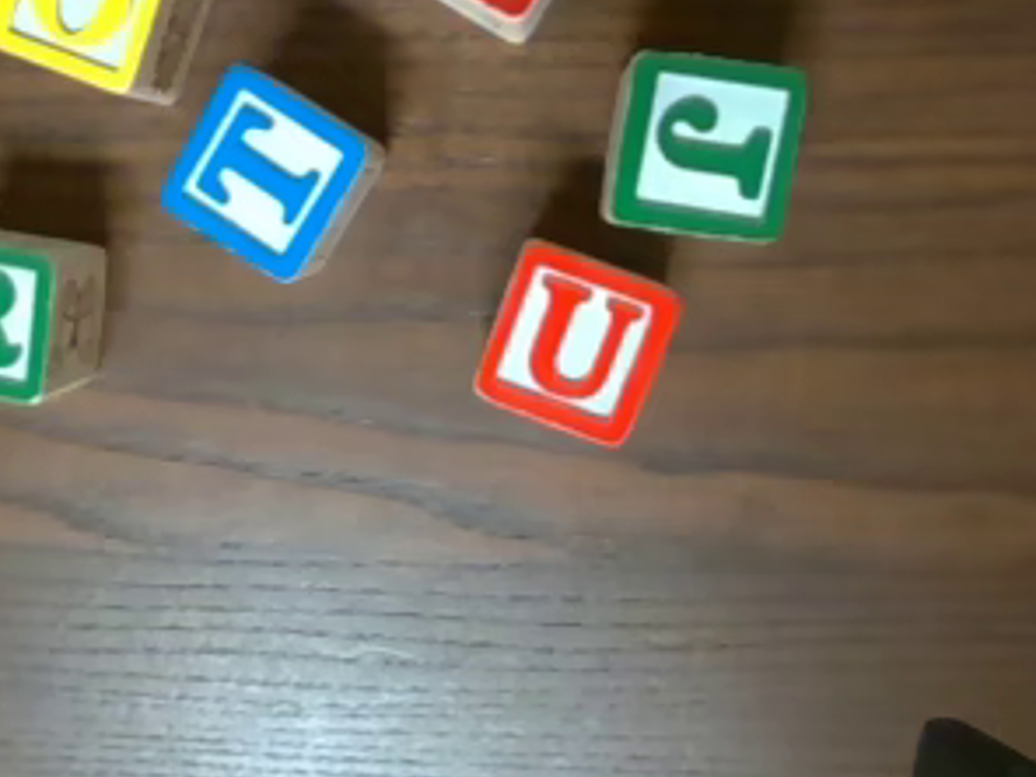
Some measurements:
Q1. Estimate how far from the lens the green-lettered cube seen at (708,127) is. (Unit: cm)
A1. About 19.8 cm

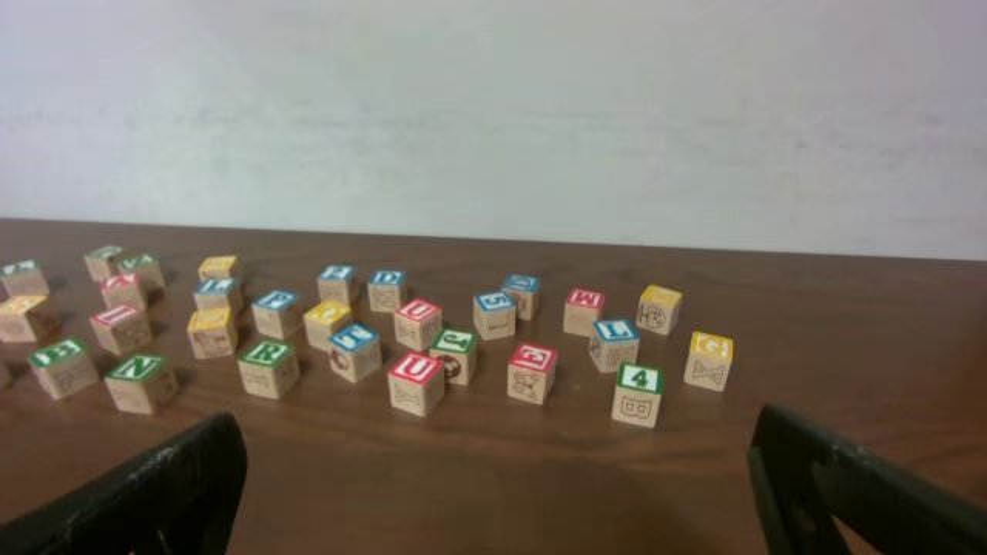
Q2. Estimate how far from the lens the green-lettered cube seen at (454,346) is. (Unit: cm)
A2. About 38.4 cm

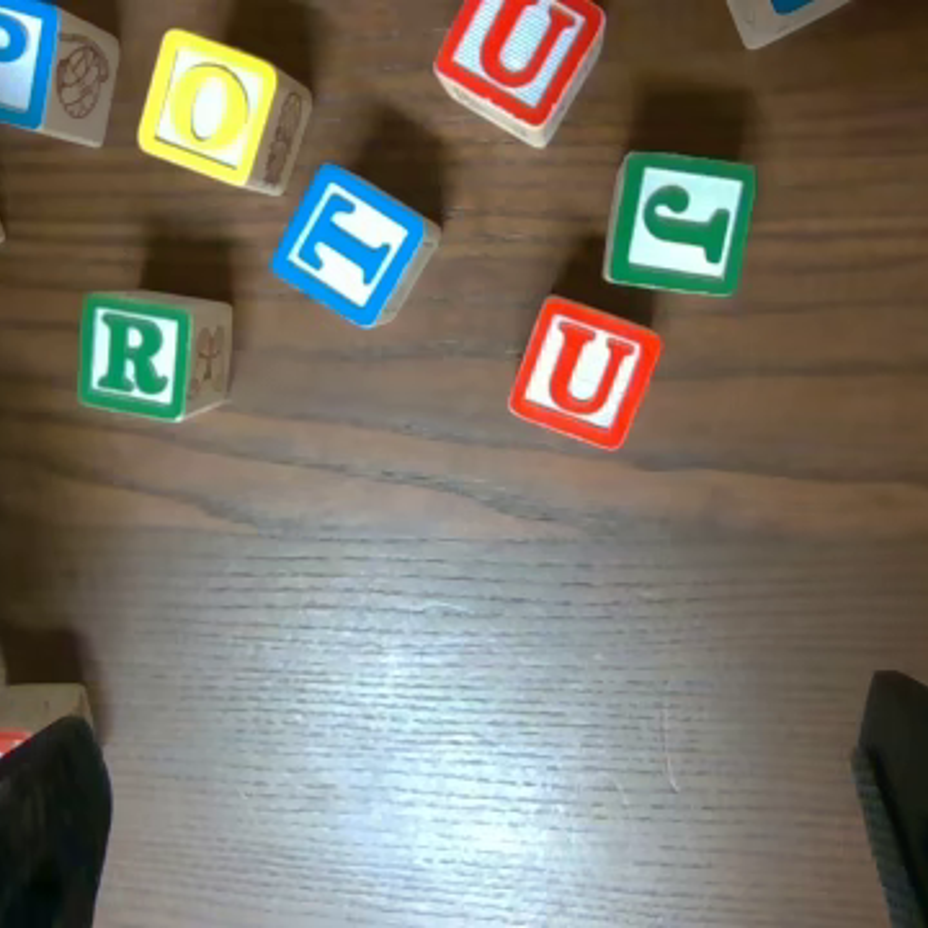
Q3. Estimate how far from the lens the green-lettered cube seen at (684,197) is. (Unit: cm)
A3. About 19.3 cm

